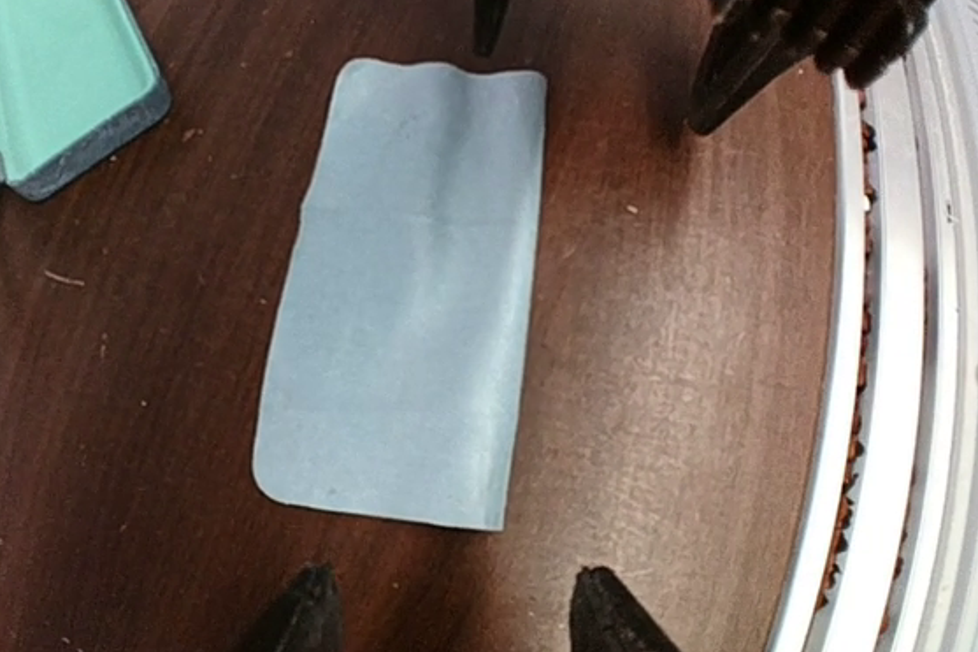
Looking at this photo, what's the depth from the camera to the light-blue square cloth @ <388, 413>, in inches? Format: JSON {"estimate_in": 6.0}
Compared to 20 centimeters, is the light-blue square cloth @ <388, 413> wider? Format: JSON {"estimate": false}
